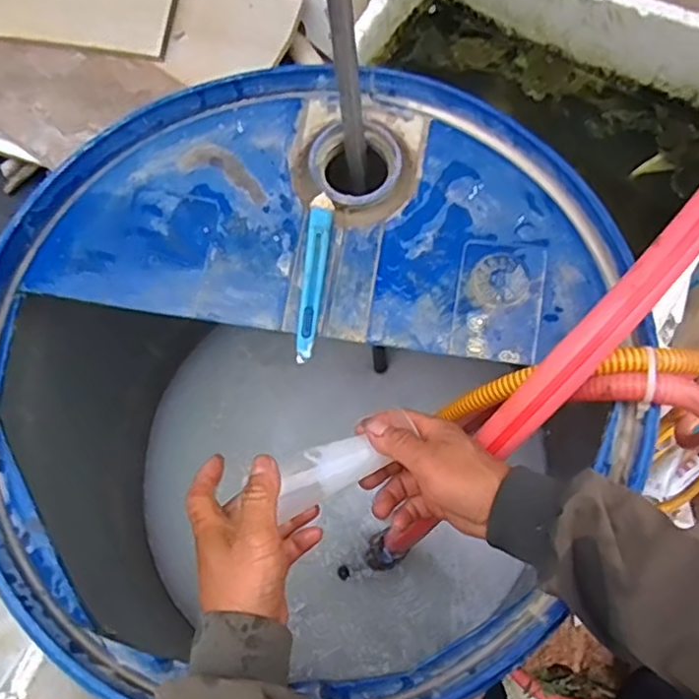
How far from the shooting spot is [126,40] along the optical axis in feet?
4.751

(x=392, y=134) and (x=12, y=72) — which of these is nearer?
(x=392, y=134)

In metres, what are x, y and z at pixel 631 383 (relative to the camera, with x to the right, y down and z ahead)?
(0.220, 0.028, 0.475)

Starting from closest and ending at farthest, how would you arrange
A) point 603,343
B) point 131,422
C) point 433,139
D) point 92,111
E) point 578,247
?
point 603,343, point 578,247, point 433,139, point 131,422, point 92,111

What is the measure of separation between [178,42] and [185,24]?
3.8 centimetres

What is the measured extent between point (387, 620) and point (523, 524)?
0.476m

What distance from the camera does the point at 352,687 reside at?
42.2 cm

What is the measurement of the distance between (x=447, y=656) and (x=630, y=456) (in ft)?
0.702

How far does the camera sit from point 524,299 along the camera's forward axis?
0.539 metres

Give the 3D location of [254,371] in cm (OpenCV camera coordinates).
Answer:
(-13.0, 3.8, 92.1)

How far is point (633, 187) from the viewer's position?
1.016 m

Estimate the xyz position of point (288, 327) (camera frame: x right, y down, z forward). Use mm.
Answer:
(-50, -15, 569)

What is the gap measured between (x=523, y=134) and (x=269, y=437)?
0.514m

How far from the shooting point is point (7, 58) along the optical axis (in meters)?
1.515

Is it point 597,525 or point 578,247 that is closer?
point 597,525

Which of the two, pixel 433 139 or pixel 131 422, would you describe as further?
pixel 131 422

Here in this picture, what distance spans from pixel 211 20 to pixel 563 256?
1140 millimetres

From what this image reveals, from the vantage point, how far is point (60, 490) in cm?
65.5

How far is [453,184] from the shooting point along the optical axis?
59.0 centimetres

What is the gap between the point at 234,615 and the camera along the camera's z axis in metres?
0.364

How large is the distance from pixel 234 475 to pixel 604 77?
2.758ft

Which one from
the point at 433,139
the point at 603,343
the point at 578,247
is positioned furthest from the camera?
the point at 433,139

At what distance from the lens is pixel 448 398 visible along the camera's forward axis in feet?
3.006
